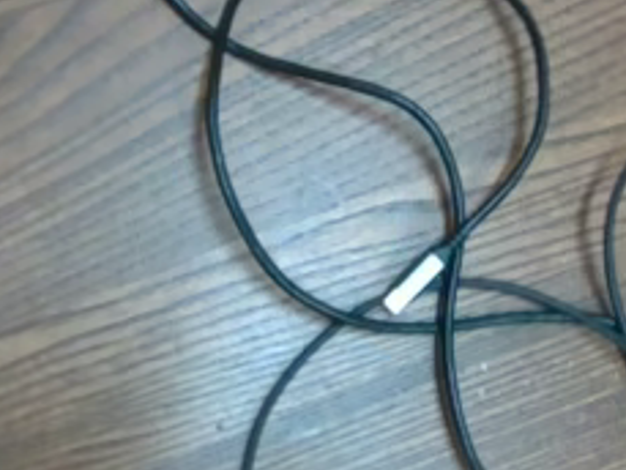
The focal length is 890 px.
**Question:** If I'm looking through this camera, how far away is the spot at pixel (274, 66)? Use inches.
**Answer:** 14.9 inches

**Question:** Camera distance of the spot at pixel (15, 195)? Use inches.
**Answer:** 14.0 inches

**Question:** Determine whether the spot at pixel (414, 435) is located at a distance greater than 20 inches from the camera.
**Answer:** no

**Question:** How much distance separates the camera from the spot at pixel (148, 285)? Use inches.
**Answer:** 14.0 inches

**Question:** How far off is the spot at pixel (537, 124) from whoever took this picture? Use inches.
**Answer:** 15.3 inches

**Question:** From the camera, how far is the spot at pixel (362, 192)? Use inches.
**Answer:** 14.8 inches

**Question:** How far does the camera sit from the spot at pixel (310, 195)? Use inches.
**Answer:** 14.7 inches

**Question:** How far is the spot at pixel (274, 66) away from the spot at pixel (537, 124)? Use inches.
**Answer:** 4.5 inches

